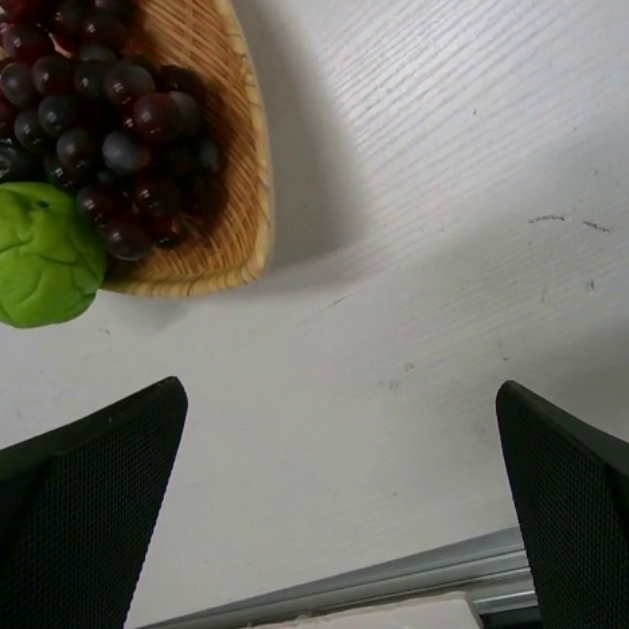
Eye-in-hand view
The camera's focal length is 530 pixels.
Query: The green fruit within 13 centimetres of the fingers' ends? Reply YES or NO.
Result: NO
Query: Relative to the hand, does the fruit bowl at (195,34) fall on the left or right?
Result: left
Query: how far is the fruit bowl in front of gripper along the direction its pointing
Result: approx. 19.5 centimetres
